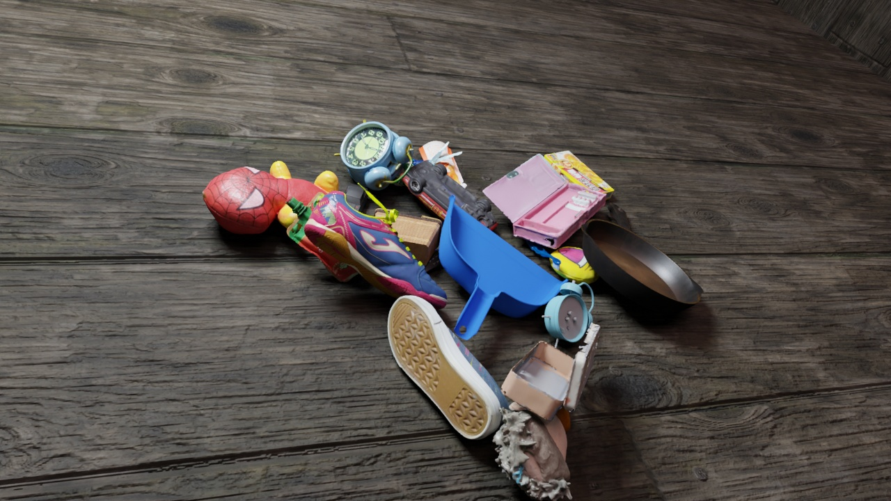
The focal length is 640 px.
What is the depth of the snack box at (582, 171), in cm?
135.9
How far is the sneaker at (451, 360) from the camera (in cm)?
87.7
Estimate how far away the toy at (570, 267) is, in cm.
112.0
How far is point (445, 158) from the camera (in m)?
1.241
